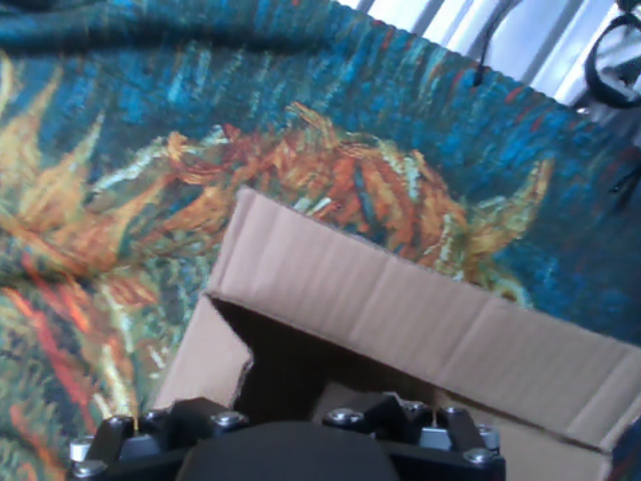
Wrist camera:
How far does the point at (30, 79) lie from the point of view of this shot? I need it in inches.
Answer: 15.9 inches
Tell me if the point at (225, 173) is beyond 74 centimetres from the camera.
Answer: nope
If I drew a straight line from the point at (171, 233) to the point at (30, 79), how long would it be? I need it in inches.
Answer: 5.6 inches
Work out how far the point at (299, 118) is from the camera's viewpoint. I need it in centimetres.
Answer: 40.8 centimetres
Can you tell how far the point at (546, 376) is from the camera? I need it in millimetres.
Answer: 269 millimetres
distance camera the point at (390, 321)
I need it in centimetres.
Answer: 26.6 centimetres
